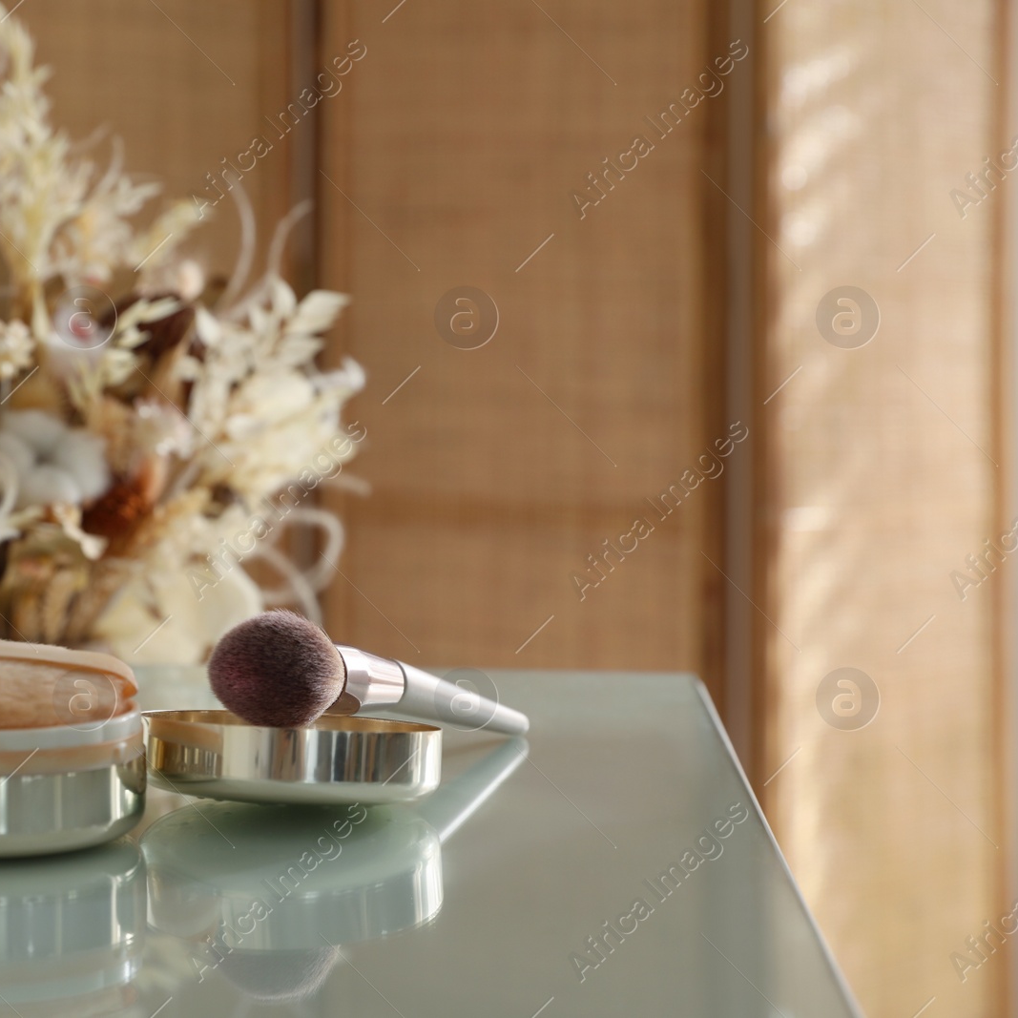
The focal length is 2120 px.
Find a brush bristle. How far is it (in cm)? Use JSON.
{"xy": [276, 671], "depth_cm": 50.1}
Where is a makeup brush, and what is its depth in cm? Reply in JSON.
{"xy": [333, 681], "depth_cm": 50.7}
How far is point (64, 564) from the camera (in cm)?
78.2
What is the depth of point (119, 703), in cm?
48.5
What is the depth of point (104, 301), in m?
0.805
